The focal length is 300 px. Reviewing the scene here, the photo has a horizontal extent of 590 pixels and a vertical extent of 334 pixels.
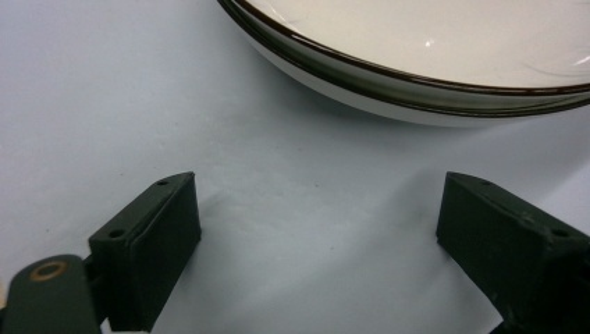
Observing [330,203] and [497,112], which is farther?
[330,203]

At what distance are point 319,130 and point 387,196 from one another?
3.6 centimetres

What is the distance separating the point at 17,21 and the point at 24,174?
3.24 inches

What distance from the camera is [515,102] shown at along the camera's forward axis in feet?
0.248

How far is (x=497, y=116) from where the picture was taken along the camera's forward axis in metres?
0.081

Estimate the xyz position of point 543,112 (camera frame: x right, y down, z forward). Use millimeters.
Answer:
(68, -15, 81)

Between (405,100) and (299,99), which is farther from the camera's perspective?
(299,99)

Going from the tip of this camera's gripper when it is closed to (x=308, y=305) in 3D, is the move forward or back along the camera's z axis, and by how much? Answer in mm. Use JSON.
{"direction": "back", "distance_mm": 21}

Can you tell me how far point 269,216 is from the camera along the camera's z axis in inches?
4.06

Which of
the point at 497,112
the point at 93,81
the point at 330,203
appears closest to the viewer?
the point at 497,112

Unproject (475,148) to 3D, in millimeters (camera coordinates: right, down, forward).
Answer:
(69, -7, 114)

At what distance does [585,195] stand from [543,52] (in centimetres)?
5.4

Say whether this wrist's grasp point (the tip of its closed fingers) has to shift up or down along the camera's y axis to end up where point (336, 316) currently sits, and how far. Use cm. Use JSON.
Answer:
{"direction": "down", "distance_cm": 3.8}

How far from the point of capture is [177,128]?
4.60 inches

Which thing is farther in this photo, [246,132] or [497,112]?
[246,132]

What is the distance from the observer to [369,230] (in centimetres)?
10.1

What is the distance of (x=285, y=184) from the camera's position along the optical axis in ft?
0.354

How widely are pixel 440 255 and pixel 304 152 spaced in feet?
0.190

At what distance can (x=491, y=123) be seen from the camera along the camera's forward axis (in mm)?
85

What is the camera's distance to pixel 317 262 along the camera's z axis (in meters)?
0.097

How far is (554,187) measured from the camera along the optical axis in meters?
0.108

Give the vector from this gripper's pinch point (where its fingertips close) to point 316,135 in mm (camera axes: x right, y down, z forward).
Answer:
(-1, -20, 2)

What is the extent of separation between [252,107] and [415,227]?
75 millimetres

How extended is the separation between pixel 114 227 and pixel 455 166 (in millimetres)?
109

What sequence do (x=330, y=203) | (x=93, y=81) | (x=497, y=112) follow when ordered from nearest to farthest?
(x=497, y=112)
(x=330, y=203)
(x=93, y=81)

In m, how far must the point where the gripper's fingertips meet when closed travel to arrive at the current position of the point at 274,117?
0.033

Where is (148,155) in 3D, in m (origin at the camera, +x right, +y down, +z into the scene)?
(-0.055, -0.005, 0.112)
